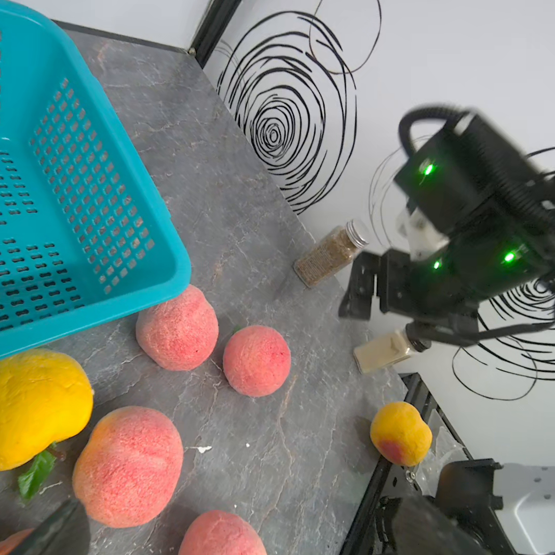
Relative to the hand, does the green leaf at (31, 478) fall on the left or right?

left

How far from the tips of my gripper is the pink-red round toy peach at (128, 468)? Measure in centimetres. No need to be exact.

16

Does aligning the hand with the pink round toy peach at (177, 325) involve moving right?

No

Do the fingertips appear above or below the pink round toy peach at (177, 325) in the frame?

Below

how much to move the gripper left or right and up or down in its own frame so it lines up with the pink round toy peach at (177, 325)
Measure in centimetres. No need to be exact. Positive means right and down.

(-6, 6)

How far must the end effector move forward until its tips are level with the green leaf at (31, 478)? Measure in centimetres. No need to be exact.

11

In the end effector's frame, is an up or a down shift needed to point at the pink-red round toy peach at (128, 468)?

down

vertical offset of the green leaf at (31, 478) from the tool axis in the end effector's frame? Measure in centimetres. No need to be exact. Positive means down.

12

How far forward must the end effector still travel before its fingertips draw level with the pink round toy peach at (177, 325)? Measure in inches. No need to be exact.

8

